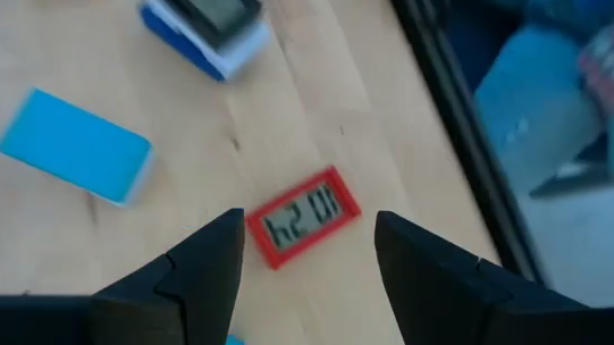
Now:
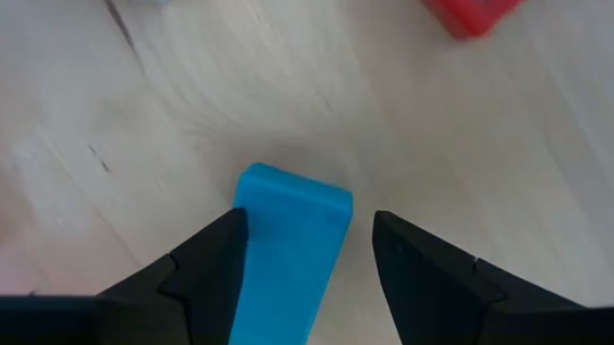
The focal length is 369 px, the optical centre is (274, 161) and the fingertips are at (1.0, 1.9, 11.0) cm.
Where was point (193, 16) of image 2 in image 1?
[139, 219]
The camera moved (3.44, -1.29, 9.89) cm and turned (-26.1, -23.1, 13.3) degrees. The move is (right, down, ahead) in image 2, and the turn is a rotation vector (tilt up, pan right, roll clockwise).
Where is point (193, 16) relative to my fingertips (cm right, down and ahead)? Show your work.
Same point in image 1: (139, 219)
Lens distortion: small
Without the rotation = (139, 219) rotated by (26.1, 23.1, -13.3) degrees = (290, 60)
Shift in x = 290 − 193 = 97 px
Pixels from centre = 290 − 274 = 16 px
Depth = (focal length × move right − pixels from centre × move ahead) ÷ shift = (369 × 3.44 − 16 × 9.89) ÷ 97 = (1269.36 − 158.24) ÷ 97 = 1111.12 ÷ 97 = 11.5 cm
Right of the camera = (x − centre x) × depth ÷ focal length = (193 − 274) × 11.5 ÷ 369 = -2.5 cm
Down from the camera = (y − centre y) × depth ÷ focal length = (16 − 161) × 11.5 ÷ 369 = -4.5 cm
Offset = (right, down, depth) − fingertips = (-2.5, -4.5, 11.5) − (1.0, 1.9, 11.0) = (-3.5, -6.4, 0.5) cm
Would closing now pinch that exact spot? no
